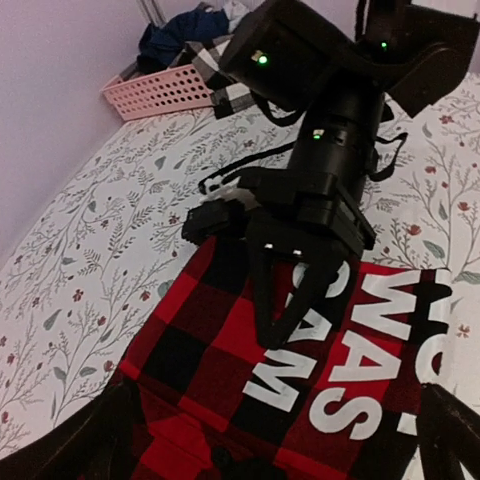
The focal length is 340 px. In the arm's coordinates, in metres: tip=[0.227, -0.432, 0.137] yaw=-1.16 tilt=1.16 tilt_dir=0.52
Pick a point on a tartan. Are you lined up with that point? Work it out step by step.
Tartan: pixel (322, 407)
Going straight down, the gripper lands at: (316, 437)
Gap right in the picture ≈ 0.004 m
Gap up in the picture ≈ 0.017 m
Picture right, in the arm's axes = (cos(yaw), sin(yaw)) = (cos(-1.16), sin(-1.16)) = (0.399, -0.917)
Picture up, in the arm's axes = (-sin(yaw), cos(yaw)) = (0.917, 0.399)
Move = gap right * picture right + gap up * picture up = 0.004 * (0.399, -0.917) + 0.017 * (0.917, 0.399) = (0.017, 0.003) m
Goal = tip + move = (0.227, -0.432) + (0.017, 0.003) = (0.244, -0.429) m
Length of the move = sqrt(0.017^2 + 0.003^2) = 0.017 m
Lined up (within 0.02 m)? 0.017 < 0.02, so yes
